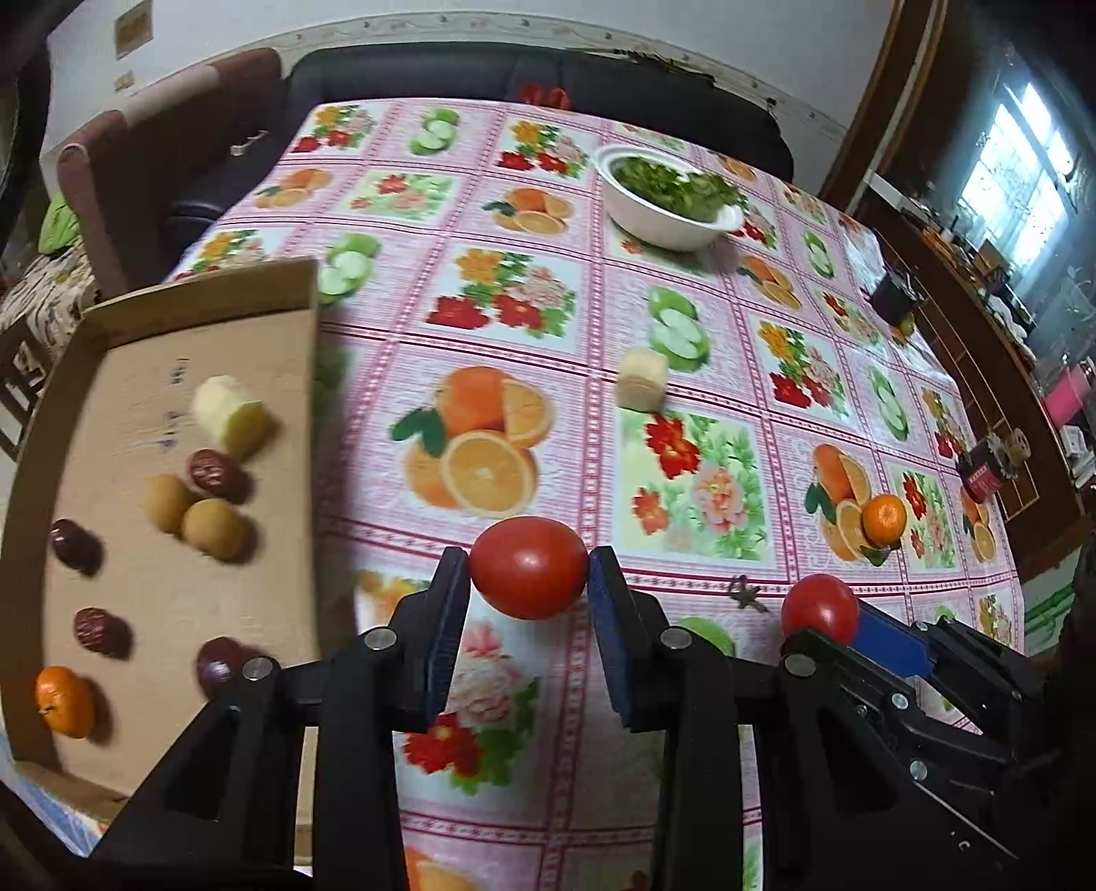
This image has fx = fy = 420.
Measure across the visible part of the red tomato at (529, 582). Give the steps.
Actual size ≈ 3.0 cm
Edge pixels: (529, 516), (529, 620)
Size in the image = 620 - 516 = 104 px
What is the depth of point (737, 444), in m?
0.237
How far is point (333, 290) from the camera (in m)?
0.257
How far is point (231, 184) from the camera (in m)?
0.831
